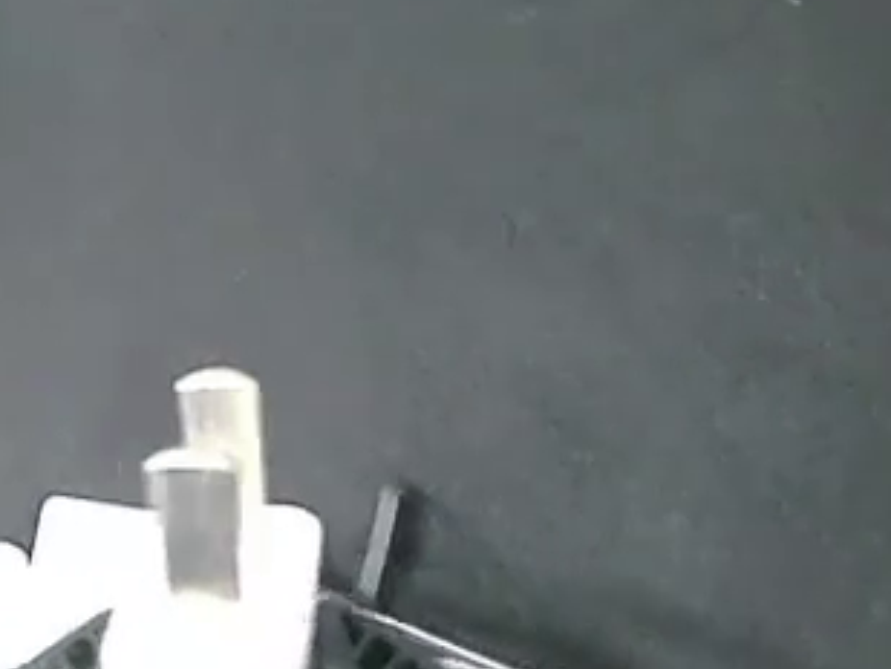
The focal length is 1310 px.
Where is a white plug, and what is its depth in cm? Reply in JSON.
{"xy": [206, 650], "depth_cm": 11.3}
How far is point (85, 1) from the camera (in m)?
0.343
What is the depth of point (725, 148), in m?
0.224
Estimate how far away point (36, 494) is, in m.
0.346
